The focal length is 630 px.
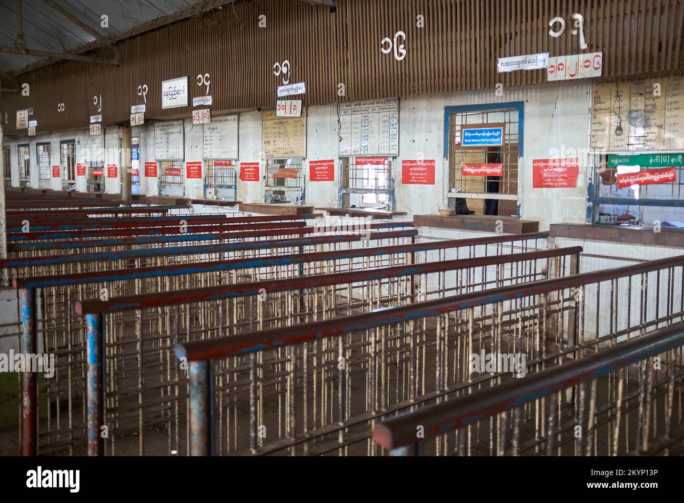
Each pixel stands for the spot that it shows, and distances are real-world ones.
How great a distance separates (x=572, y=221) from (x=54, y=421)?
212 inches

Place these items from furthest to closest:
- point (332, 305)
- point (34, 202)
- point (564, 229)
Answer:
point (34, 202)
point (564, 229)
point (332, 305)

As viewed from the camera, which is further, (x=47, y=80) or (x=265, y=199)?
(x=47, y=80)

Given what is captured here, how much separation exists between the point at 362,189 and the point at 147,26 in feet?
21.0

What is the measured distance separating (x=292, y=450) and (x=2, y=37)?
16.6 metres

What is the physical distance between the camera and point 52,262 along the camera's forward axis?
4055 millimetres

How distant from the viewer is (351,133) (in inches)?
370

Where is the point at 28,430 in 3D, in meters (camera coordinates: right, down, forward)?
(-1.58, 0.90, 3.19)

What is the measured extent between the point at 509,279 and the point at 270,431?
2.14 meters

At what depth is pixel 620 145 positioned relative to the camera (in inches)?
251

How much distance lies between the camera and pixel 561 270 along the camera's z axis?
6.33 m

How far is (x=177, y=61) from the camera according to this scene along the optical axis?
12.1 meters

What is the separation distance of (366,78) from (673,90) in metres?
3.92

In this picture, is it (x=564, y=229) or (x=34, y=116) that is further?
(x=34, y=116)

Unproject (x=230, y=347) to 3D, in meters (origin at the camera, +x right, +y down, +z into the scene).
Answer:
(-0.35, 0.31, 2.01)

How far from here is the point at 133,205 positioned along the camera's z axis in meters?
10.9

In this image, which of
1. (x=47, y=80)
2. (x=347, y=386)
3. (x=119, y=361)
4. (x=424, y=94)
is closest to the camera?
(x=347, y=386)

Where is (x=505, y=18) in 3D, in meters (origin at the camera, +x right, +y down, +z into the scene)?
(1.81, -2.57, 6.99)

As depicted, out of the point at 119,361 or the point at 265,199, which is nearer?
the point at 119,361

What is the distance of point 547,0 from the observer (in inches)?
258

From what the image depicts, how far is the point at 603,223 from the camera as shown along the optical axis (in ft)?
22.2

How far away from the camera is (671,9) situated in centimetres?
568

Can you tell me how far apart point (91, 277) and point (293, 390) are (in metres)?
1.56
